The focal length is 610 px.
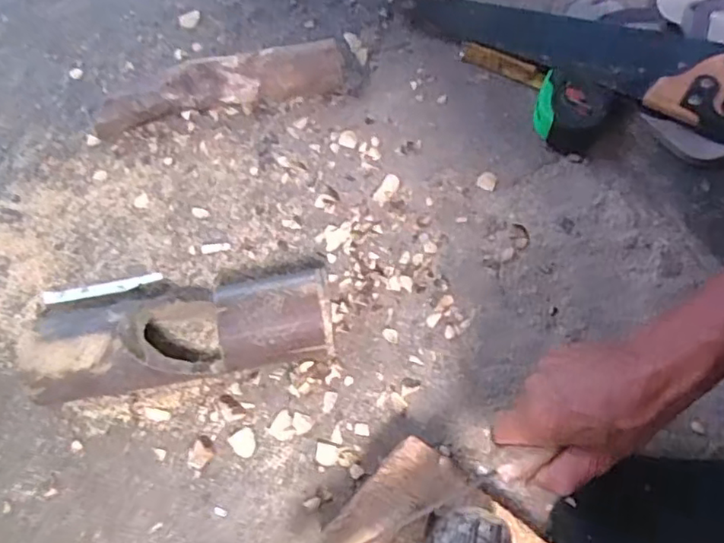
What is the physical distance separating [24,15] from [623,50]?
0.715 meters

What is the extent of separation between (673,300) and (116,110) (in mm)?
601

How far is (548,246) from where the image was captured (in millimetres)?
619

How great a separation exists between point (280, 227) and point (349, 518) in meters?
0.297

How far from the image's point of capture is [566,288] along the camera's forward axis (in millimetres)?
600

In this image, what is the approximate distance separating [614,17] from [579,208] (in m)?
0.228

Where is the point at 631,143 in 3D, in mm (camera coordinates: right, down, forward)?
(287, -137, 648)

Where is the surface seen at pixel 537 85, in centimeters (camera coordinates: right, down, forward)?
(19.5, -20.7, 67.6)

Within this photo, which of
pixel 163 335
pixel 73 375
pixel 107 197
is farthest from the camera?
pixel 107 197

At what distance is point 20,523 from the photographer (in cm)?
51.7

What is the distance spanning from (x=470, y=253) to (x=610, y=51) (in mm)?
280

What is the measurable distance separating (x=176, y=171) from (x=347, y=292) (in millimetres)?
238

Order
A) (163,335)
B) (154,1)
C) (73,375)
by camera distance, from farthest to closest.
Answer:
1. (154,1)
2. (163,335)
3. (73,375)

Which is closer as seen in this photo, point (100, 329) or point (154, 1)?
point (100, 329)

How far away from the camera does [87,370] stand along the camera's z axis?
1.742 ft

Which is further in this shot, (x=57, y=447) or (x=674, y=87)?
(x=674, y=87)

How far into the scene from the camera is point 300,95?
27.20 inches

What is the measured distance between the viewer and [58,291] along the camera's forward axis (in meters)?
0.611

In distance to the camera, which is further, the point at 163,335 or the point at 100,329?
the point at 163,335

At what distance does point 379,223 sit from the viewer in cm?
63.5

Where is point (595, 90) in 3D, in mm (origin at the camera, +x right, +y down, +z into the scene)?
(250, -193, 650)

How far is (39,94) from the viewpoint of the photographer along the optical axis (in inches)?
27.63

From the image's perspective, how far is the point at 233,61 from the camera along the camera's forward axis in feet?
2.189
